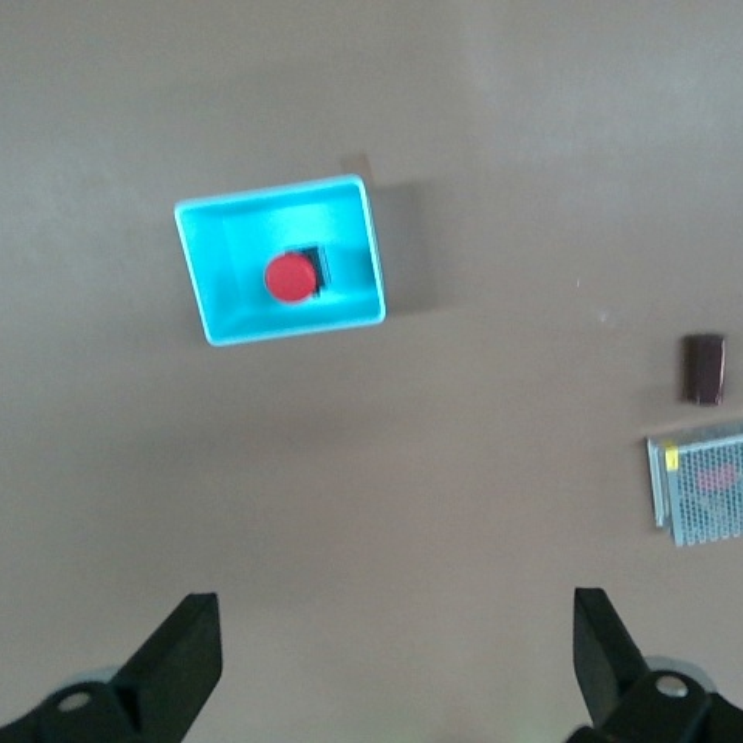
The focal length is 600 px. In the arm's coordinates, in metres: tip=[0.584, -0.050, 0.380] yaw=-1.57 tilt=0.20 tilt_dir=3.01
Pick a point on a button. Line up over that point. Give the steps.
Button: at (290, 279)
Going straight down, the gripper lands at: (437, 325)
Offset right in the image ≈ -0.108 m
Offset up in the image ≈ 0.052 m
Image right, in the arm's axes = (cos(yaw), sin(yaw)) = (cos(-1.57), sin(-1.57)) = (0.001, -1.000)
Image up, in the arm's axes = (-sin(yaw), cos(yaw)) = (1.000, 0.001)
Move = offset right × image right + offset up × image up = -0.108 × (0.001, -1.000) + 0.052 × (1.000, 0.001) = (0.052, 0.108) m
New position = tip + move = (0.584, -0.050) + (0.052, 0.108) = (0.636, 0.058) m
Distance to move = √(0.052² + 0.108²) = 0.120 m
Lined up before the move (within 0.02 m)? 0.120 ≥ 0.02, so no
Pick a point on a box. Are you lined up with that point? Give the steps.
Box: at (217, 316)
Going straight down, the gripper lands at: (437, 325)
Offset right in the image ≈ -0.178 m
Offset up in the image ≈ 0.020 m
Image right, in the arm's axes = (cos(yaw), sin(yaw)) = (cos(-1.57), sin(-1.57)) = (0.001, -1.000)
Image up, in the arm's axes = (-sin(yaw), cos(yaw)) = (1.000, 0.001)
Move = offset right × image right + offset up × image up = -0.178 × (0.001, -1.000) + 0.020 × (1.000, 0.001) = (0.020, 0.178) m
New position = tip + move = (0.584, -0.050) + (0.020, 0.178) = (0.604, 0.128) m
Distance to move = √(0.020² + 0.178²) = 0.179 m
Lined up (within 0.02 m)? 0.179 ≥ 0.02, so no
